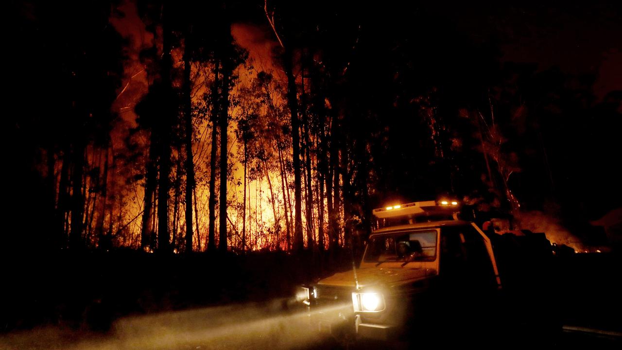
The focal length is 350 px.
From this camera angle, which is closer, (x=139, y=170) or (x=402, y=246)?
(x=402, y=246)

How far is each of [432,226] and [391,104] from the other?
37.1 feet

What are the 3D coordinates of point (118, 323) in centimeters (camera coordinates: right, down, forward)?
(-340, 262, 617)

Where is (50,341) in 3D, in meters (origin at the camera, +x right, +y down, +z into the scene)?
(-4.10, 2.63, 5.49)

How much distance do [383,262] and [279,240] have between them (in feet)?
35.0

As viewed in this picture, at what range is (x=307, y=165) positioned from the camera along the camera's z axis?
41.1ft

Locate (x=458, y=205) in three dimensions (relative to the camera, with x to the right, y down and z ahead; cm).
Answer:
(218, 45, 514)

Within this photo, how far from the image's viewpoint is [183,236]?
1419 cm

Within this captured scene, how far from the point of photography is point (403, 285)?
356 cm

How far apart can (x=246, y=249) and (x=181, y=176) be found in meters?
4.10

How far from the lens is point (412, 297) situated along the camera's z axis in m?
3.53

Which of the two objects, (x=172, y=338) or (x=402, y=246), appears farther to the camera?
(x=172, y=338)

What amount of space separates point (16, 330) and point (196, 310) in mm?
3070

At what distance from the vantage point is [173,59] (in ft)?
39.3

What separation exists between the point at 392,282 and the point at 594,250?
80.6ft

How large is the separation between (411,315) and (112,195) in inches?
621

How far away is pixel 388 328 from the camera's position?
11.0 ft

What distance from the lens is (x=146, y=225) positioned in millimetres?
14594

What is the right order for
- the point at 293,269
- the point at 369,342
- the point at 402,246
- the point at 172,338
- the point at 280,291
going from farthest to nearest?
the point at 293,269, the point at 280,291, the point at 172,338, the point at 402,246, the point at 369,342

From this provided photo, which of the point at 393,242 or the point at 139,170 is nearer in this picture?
the point at 393,242

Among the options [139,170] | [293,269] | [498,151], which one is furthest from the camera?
[498,151]

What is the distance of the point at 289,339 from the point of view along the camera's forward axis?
5.39 metres

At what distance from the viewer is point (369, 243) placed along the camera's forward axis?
504 cm
